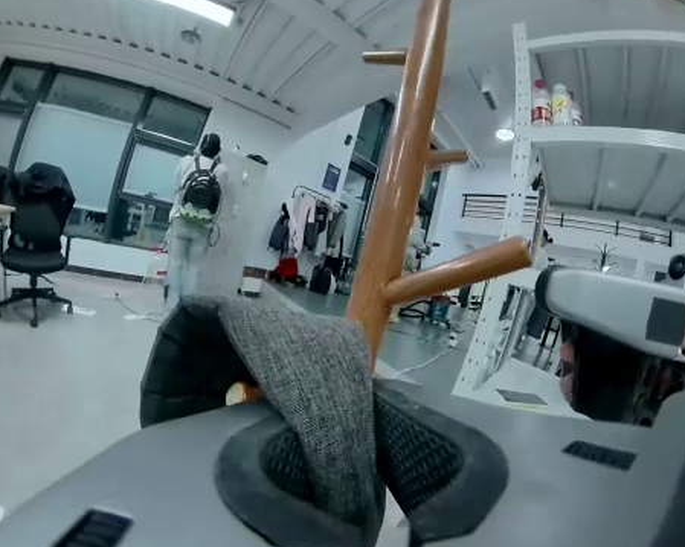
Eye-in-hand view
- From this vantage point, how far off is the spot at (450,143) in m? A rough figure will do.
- About 5.7 m
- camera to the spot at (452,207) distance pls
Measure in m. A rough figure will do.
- About 6.5 m
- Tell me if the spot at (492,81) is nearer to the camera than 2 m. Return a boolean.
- False
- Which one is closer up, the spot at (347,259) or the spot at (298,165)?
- The spot at (298,165)
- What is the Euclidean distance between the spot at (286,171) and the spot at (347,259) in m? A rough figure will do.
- About 2.1 m
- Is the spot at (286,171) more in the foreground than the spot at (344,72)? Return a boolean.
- False
